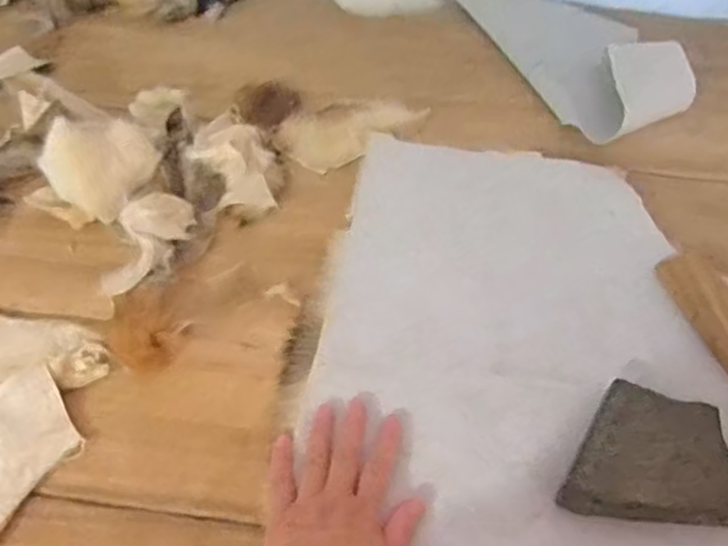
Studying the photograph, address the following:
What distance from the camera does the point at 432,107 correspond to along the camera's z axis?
0.72m

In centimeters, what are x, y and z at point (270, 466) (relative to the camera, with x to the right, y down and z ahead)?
(-7.2, 14.9, 48.0)

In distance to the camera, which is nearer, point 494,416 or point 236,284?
point 494,416

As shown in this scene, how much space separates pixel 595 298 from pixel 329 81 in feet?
1.28

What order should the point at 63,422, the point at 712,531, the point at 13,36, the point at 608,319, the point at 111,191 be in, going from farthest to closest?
the point at 13,36
the point at 111,191
the point at 608,319
the point at 63,422
the point at 712,531

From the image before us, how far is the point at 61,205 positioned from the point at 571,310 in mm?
483

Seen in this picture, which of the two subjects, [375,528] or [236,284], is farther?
[236,284]

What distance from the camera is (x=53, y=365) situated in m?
0.53

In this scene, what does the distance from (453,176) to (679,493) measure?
1.201 ft

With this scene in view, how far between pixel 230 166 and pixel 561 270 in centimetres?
32.8

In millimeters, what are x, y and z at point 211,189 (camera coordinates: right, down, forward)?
(-150, -80, 648)

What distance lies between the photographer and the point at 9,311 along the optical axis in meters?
0.57

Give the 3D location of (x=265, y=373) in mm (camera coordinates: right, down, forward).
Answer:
(-83, 86, 534)

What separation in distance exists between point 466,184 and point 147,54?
16.18 inches

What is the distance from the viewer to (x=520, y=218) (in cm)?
62.6

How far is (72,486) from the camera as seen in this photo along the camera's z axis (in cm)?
47.5

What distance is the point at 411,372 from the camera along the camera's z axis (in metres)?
0.53

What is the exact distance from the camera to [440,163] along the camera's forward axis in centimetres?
67.4

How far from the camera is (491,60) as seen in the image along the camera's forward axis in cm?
77.2

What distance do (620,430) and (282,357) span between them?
28.1 cm

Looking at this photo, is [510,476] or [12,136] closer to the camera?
[510,476]

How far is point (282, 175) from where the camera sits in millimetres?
669

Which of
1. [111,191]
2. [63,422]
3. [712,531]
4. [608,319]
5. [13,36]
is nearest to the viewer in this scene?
[712,531]
